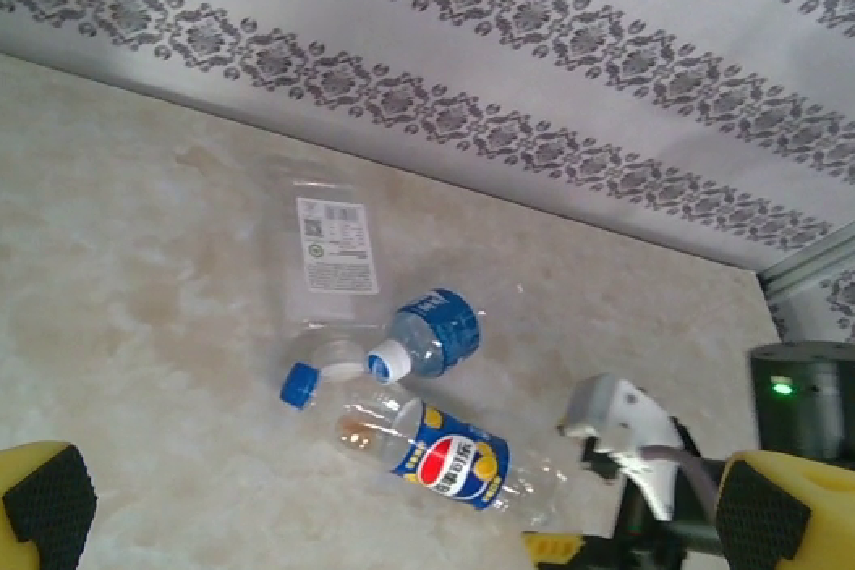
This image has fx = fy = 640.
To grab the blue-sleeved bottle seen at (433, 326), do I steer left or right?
Right
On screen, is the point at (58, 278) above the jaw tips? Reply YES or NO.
YES
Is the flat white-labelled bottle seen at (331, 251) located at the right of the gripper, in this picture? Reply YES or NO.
NO
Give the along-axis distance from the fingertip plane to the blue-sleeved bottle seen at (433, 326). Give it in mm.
352 mm
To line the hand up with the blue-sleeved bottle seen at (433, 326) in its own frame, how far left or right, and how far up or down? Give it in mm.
Right: 24 mm, down: 203 mm
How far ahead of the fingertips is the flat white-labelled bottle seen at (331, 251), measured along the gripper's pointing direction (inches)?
15.0 in
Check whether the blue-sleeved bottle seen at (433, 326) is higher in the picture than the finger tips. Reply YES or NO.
YES
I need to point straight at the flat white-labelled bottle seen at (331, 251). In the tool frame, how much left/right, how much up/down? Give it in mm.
Left: 56 mm, down: 153 mm
